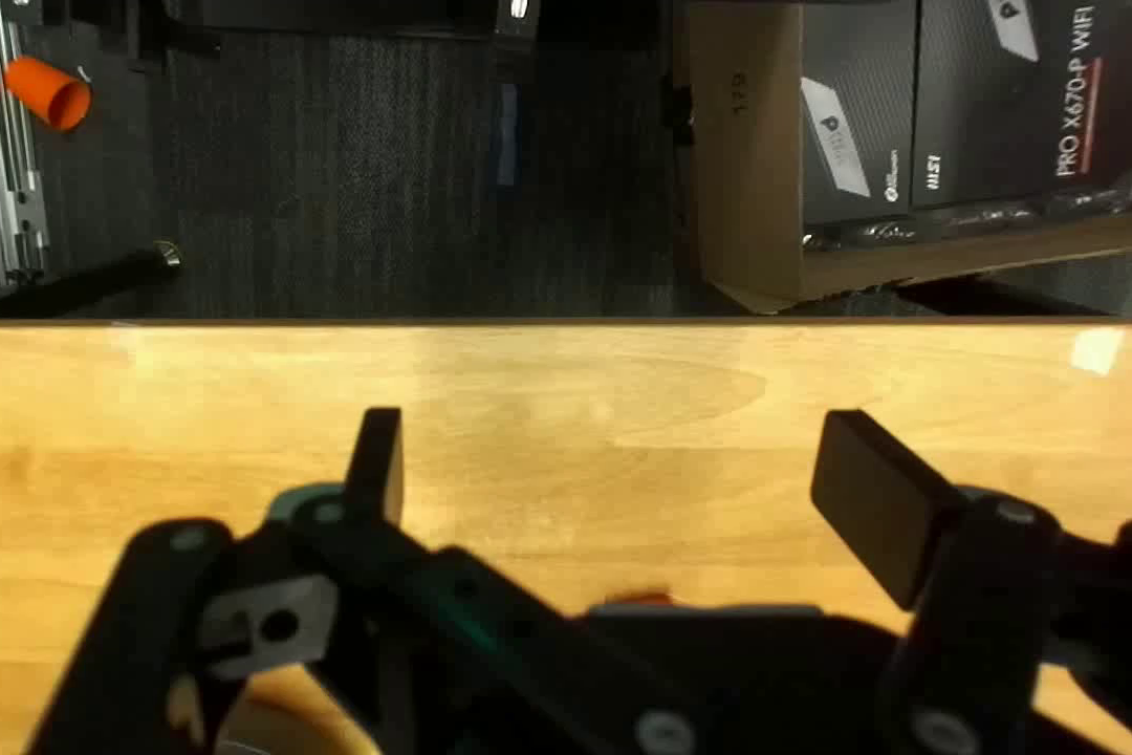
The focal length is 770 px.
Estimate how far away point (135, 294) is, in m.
1.152
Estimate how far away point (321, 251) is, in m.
1.118
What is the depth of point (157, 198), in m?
1.113
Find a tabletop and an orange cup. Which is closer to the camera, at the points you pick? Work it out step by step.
Tabletop: pixel (536, 389), depth ≈ 42.8 cm
Orange cup: pixel (37, 87), depth ≈ 103.1 cm
Compare the depths: 42.8 < 103.1
Answer: tabletop
